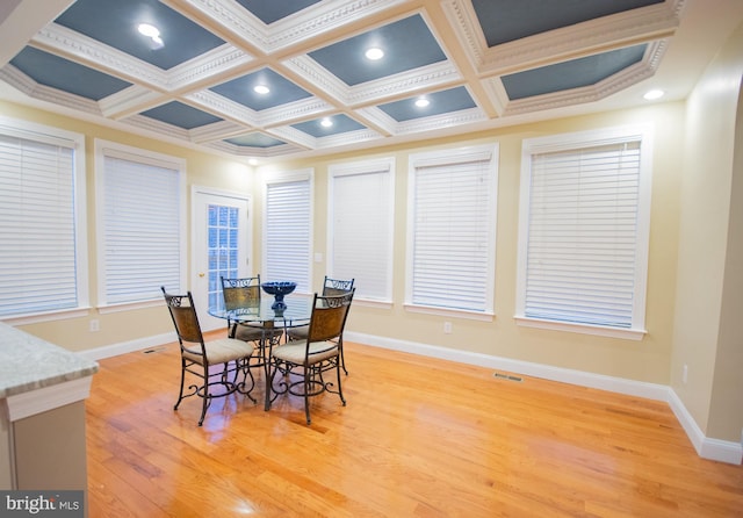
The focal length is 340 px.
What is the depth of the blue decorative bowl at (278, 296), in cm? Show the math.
Endpoints: (260, 286), (296, 286)
Physical size ≈ 34.5 cm
Apparent size = 296 − 260 = 36 px
Depth = focal length × physical size ÷ apparent size = 340 × 34.5 ÷ 36 = 325.8 cm
